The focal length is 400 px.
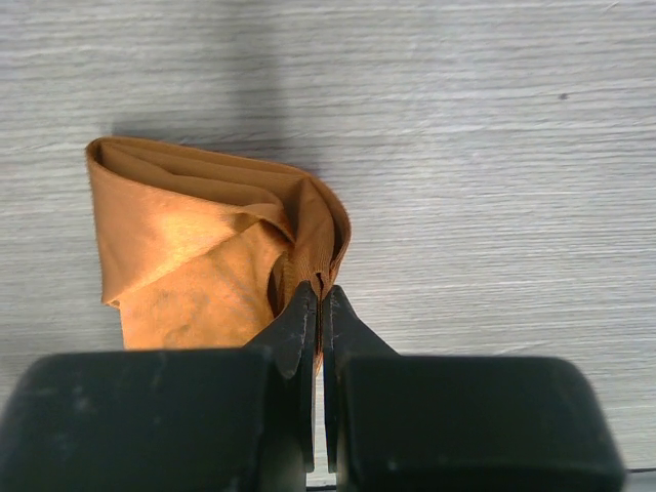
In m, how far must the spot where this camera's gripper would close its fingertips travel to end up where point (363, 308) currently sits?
0.077

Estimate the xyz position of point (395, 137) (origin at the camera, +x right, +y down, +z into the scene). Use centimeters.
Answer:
(2.8, -4.6, 17.1)

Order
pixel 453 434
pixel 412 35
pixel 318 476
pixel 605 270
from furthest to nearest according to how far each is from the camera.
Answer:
1. pixel 318 476
2. pixel 605 270
3. pixel 412 35
4. pixel 453 434

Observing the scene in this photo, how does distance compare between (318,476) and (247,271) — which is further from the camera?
(318,476)

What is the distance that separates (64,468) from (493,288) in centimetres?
21.9

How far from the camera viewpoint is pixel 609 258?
212 mm

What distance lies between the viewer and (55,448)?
3.0 cm

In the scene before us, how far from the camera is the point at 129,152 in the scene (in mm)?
158

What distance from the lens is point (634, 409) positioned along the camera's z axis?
287 millimetres

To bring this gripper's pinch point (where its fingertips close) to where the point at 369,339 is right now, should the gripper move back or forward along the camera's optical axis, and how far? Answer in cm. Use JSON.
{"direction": "back", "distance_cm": 5.8}

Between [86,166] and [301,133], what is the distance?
93 mm

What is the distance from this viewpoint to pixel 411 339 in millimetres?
237

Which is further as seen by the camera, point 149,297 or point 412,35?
point 149,297

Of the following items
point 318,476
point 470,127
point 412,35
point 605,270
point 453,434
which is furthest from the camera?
point 318,476

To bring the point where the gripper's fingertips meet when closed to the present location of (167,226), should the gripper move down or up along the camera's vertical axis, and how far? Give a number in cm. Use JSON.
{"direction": "up", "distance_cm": 2.6}

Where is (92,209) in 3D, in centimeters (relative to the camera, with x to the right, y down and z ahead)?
(-10.1, -1.5, 16.9)

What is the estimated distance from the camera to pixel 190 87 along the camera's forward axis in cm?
15.6

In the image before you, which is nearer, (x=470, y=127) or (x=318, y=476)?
(x=470, y=127)

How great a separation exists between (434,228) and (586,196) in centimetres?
7.4

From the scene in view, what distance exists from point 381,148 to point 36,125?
142mm

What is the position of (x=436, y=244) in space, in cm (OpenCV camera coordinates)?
(5.3, -0.1, 20.1)

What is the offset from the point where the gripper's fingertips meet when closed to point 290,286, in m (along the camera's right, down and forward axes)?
(-0.013, -0.001, 0.016)

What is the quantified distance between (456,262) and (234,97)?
0.437 feet

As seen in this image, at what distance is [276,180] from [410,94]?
0.065 m

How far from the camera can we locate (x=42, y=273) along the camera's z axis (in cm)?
19.8

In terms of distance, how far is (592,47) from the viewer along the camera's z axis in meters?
0.155

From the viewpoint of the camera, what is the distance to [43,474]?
29 millimetres
